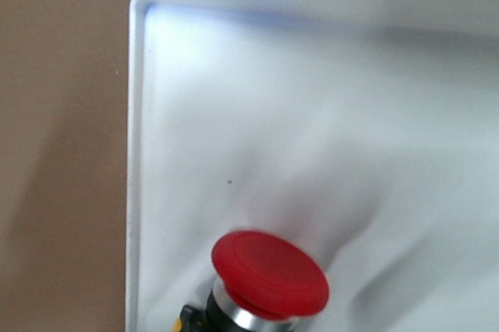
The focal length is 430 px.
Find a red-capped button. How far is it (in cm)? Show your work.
Pixel: (270, 277)
Endpoints: (213, 249), (325, 305)
Apparent span = √((325 - 213)² + (305 - 249)²) = 125 px
Actual span ≈ 4.6 cm
Distance from the camera = focal length × actual span / apparent span = 430 × 4.6 / 125 = 15.8 cm
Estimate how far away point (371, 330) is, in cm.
18.9
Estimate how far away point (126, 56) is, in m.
0.273
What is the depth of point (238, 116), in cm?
16.5
